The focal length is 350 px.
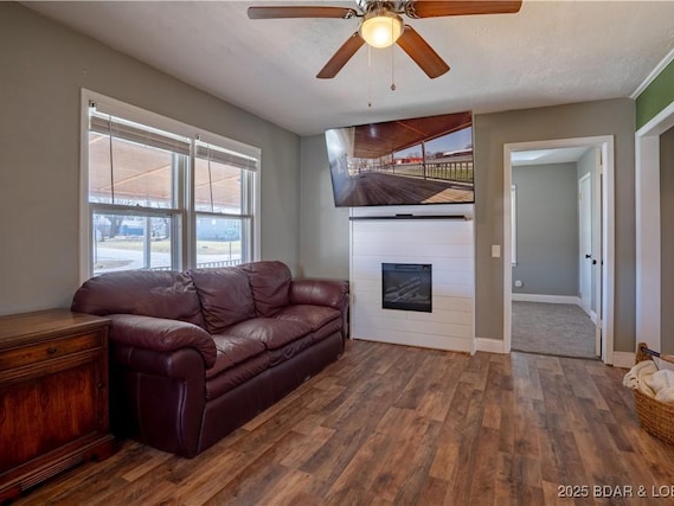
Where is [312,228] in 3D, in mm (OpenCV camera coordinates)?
(-329, -334, 4728)

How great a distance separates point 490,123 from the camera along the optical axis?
373cm

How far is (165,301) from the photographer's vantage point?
2.56 metres

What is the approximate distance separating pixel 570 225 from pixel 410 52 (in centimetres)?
578

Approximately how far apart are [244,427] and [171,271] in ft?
4.29

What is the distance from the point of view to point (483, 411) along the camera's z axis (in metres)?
2.46

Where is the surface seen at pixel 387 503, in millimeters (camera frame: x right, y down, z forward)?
(237, 1153, 1613)

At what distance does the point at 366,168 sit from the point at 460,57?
1580 mm

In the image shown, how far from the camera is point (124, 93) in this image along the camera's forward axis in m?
2.62

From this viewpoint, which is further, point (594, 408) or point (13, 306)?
point (594, 408)

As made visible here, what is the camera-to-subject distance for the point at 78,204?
7.80 ft

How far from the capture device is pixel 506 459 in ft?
6.29

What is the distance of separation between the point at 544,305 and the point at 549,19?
529 centimetres

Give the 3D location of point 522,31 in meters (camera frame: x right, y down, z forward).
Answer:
(1.20, -1.43, 2.23)

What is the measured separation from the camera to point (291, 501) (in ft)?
5.37

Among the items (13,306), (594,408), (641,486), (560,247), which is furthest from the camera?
(560,247)

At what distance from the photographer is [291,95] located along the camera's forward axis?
3340 millimetres

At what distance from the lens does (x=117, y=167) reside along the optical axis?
2.65 m

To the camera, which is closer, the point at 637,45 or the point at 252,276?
the point at 637,45

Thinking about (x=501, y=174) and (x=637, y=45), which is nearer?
(x=637, y=45)

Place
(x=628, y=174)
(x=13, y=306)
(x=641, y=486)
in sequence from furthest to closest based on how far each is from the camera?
1. (x=628, y=174)
2. (x=13, y=306)
3. (x=641, y=486)

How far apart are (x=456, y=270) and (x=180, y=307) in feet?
8.97

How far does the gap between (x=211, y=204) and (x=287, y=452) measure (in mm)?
2367
